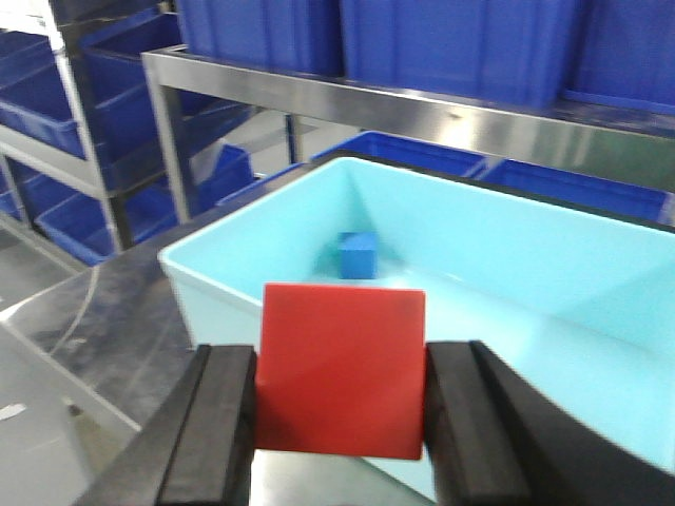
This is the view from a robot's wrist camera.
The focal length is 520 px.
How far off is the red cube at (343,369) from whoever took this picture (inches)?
About 4.3 in
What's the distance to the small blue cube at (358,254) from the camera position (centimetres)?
About 48.8 cm
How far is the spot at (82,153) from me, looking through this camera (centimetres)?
About 130.6 cm
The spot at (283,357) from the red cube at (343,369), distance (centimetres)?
About 1.3 cm
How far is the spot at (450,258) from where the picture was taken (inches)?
About 19.5 in
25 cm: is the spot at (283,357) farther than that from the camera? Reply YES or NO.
NO
